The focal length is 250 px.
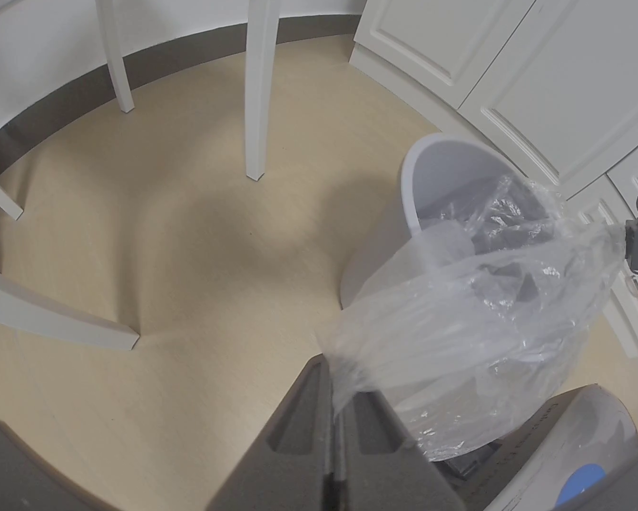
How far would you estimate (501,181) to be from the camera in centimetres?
22.5

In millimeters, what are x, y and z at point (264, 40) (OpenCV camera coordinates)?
(-63, -230, 206)

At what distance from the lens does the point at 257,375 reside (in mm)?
312

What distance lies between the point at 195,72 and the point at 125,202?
0.429 metres

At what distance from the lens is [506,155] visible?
529mm

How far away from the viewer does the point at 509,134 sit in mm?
490

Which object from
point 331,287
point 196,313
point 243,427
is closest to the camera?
point 243,427

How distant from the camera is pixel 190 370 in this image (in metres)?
0.293

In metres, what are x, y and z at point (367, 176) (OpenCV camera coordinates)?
(0.101, -0.163, 0.492)

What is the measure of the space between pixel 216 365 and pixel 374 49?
87.0 cm

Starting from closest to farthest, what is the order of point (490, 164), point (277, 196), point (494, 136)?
point (490, 164) → point (277, 196) → point (494, 136)

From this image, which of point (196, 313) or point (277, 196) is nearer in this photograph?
point (196, 313)

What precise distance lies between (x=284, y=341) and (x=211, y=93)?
0.573 metres

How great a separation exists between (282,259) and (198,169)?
0.232 meters

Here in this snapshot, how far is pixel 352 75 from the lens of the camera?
0.662 meters

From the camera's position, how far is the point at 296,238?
40.1 centimetres

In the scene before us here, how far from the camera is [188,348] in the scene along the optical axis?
304mm

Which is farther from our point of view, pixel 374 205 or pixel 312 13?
pixel 312 13

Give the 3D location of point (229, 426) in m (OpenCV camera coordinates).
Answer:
(-0.117, 0.222, 0.278)

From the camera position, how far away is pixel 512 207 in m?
0.222

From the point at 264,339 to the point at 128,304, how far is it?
0.667 feet

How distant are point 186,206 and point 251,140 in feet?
0.507
